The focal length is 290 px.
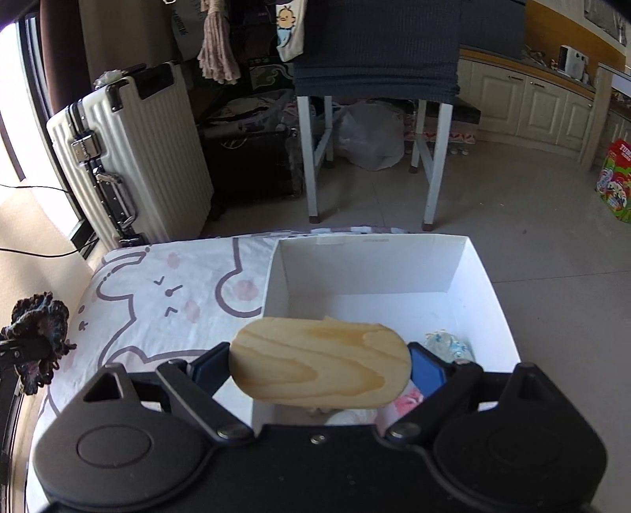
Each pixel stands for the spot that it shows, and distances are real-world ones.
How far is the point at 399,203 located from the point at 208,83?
95.0 centimetres

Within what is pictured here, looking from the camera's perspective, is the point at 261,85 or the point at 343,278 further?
the point at 261,85

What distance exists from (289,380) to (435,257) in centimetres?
33.4

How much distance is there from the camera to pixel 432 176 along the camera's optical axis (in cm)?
68.7

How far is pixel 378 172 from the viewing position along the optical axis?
1051 millimetres

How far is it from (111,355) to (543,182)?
1613 mm

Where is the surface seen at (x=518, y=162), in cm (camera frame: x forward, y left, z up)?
(113.4, -97.0, 54.7)

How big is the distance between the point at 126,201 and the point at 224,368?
1.868ft

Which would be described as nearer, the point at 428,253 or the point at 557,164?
the point at 428,253

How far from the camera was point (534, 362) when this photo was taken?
50.3cm

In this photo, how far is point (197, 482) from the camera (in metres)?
0.039

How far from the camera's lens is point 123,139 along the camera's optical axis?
41.7 cm

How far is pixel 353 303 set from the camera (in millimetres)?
439

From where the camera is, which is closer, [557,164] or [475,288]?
[475,288]

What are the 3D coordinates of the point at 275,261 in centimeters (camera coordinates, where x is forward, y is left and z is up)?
(36.0, 5.8, 1.5)

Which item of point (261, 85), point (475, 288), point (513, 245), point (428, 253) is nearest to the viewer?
point (475, 288)

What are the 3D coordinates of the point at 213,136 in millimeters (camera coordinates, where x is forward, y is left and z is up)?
(790, 332, 421)

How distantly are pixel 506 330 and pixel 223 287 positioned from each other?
0.424 metres

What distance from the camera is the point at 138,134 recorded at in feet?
1.473

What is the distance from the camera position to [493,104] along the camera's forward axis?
1138 millimetres

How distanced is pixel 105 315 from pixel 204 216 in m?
0.437

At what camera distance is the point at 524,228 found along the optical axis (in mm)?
802

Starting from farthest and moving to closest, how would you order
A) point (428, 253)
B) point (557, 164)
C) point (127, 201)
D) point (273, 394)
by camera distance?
1. point (557, 164)
2. point (127, 201)
3. point (428, 253)
4. point (273, 394)
